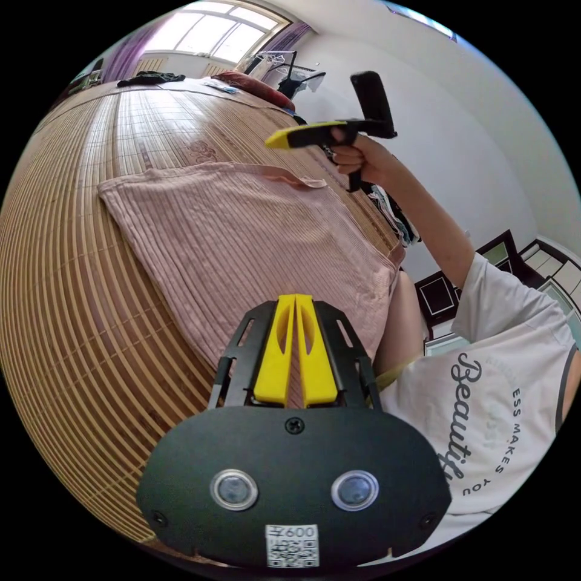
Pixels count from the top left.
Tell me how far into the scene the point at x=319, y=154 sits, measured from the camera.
69 centimeters, roughly.

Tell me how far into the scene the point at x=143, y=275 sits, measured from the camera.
14 centimeters, roughly.

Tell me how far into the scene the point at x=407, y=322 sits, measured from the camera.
57 centimeters, roughly.

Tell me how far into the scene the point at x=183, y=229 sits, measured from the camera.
18 centimeters, roughly.

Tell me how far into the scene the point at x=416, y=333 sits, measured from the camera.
55 centimeters, roughly.

